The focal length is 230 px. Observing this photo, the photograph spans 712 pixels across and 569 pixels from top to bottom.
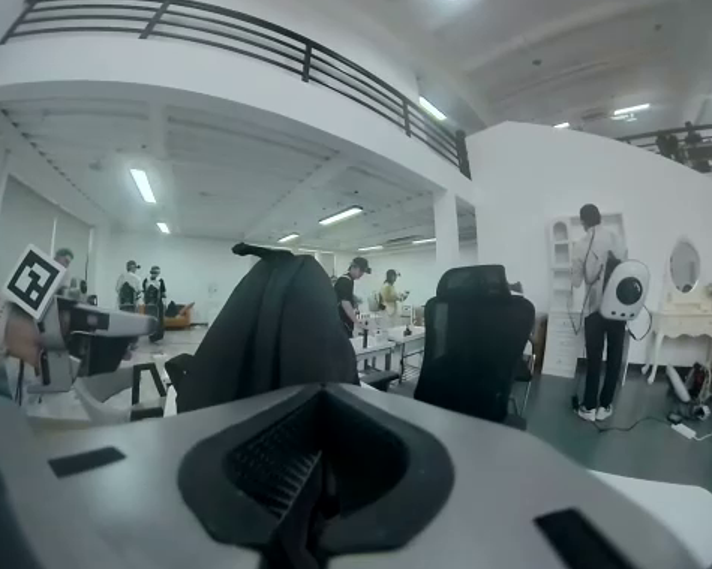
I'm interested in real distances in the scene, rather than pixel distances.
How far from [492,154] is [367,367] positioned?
3616 millimetres

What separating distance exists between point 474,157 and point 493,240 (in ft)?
4.75

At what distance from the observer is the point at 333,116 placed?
1.64m

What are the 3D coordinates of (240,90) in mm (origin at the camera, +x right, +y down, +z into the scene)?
(-778, -1354, 1129)

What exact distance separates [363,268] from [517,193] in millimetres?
2497

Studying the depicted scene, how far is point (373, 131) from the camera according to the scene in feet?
6.42

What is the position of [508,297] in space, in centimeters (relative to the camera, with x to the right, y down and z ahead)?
(60.4, 5.7, 82.4)

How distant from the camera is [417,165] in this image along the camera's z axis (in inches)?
94.19

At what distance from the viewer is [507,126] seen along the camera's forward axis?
274.1 centimetres

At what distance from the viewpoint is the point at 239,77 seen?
1109mm

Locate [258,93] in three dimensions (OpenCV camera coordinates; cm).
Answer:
(-67.5, -137.8, 121.3)

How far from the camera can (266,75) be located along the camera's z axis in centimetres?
123.5

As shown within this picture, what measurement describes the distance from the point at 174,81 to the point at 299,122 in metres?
0.94

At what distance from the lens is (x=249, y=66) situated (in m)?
1.15

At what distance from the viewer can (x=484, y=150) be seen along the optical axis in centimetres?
311.0

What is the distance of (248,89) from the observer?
116.1 centimetres

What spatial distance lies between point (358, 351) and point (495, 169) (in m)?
3.33
